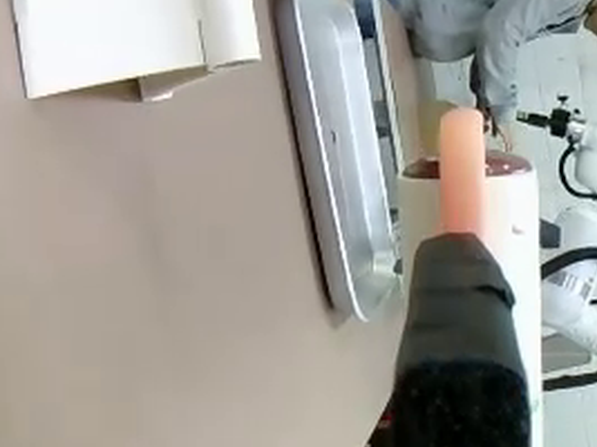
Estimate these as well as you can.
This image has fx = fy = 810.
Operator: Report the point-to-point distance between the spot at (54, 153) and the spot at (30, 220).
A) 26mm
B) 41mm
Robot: B
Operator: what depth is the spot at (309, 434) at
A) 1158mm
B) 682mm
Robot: B
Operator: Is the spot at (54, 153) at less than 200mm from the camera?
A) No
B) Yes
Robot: A
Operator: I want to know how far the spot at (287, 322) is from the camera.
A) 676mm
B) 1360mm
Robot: A
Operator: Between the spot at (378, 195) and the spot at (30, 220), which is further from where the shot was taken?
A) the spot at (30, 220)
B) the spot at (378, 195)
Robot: B
